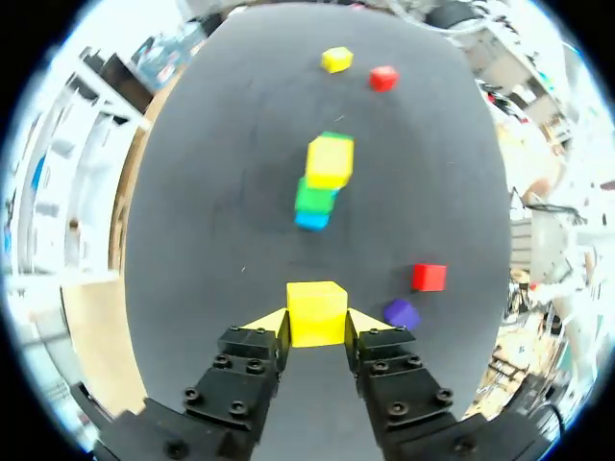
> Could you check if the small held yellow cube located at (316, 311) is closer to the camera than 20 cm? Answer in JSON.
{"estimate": true}
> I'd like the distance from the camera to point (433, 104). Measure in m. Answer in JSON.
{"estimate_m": 0.257}
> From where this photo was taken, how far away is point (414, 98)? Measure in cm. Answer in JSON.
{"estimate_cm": 25.6}
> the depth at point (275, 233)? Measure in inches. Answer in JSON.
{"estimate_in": 9.2}
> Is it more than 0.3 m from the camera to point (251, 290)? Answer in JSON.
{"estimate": false}
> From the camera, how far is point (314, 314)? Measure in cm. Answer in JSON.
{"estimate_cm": 10.3}
